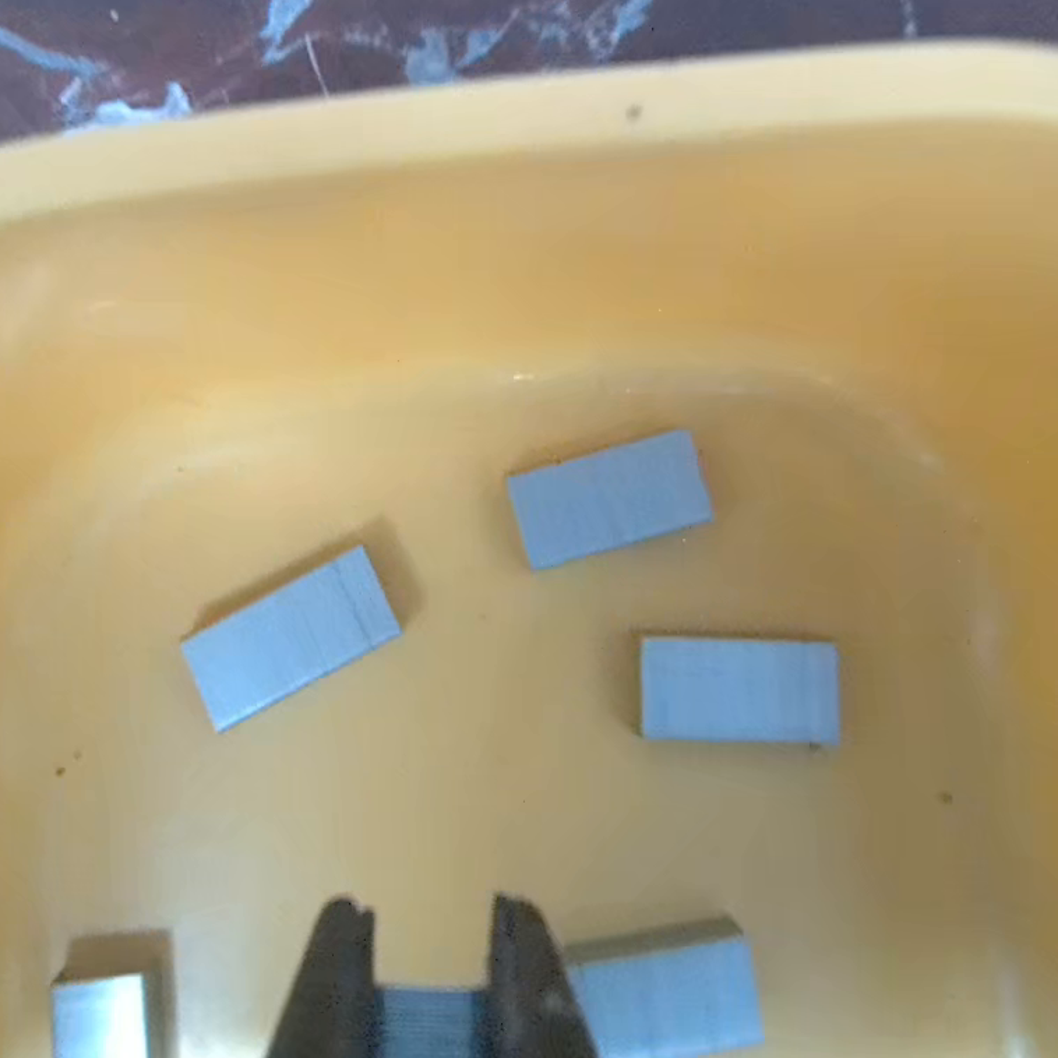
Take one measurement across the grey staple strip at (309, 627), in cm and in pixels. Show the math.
Actual span ≈ 2.7 cm
Edges: (197, 688), (382, 589)
Span in pixels = √((382 - 197)² + (688 - 589)²) = 210 px
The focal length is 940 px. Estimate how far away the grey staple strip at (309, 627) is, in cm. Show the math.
Distance from the camera = focal length · actual span / span in pixels = 940 · 2.7 / 210 = 12.1 cm
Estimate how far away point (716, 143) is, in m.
0.075
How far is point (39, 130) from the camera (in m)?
0.140
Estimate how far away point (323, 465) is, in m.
0.132
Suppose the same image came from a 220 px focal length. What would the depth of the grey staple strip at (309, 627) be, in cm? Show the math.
Distance from the camera = focal length · actual span / span in pixels = 220 · 2.7 / 210 = 2.8 cm
